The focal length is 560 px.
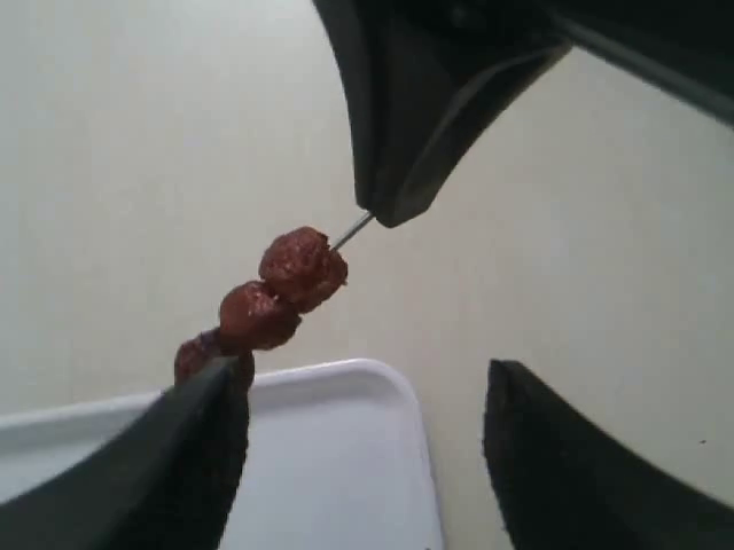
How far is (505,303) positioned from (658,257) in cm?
9.1

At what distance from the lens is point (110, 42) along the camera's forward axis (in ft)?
1.21

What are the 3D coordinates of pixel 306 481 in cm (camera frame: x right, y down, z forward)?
(-3.0, 11.9, 29.0)

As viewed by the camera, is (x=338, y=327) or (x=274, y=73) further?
(x=274, y=73)

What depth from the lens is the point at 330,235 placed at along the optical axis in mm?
328

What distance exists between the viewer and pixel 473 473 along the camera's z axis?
0.956ft

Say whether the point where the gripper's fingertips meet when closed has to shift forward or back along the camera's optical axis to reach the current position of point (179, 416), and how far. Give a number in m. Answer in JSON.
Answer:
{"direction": "back", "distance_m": 0.030}

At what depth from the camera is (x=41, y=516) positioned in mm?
63

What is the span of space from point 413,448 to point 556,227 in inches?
5.82

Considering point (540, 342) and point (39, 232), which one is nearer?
point (540, 342)

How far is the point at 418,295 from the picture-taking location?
317 mm

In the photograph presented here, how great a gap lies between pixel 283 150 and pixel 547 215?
161 millimetres

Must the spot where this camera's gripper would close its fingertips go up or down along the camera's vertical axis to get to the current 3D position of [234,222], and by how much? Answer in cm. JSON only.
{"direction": "up", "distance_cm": 4.8}

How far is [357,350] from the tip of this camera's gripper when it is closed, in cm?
19.1

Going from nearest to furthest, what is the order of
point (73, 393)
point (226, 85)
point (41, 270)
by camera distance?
point (73, 393) → point (41, 270) → point (226, 85)

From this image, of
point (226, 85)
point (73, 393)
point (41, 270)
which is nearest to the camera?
point (73, 393)

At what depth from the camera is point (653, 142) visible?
34.0 centimetres

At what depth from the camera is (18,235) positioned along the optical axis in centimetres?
33.0

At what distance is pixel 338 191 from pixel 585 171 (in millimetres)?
146

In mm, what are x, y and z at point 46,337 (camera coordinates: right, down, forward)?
(-175, 48, 313)

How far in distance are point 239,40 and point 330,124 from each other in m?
0.09

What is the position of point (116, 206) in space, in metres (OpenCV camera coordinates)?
(-0.146, -0.025, 0.335)

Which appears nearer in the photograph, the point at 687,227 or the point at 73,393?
the point at 73,393

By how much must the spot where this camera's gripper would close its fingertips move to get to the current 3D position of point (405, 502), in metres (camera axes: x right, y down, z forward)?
(0.019, 0.096, 0.167)

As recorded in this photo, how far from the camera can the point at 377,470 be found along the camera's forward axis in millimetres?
291

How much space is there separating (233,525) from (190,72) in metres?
0.27

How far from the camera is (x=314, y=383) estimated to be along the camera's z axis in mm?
300
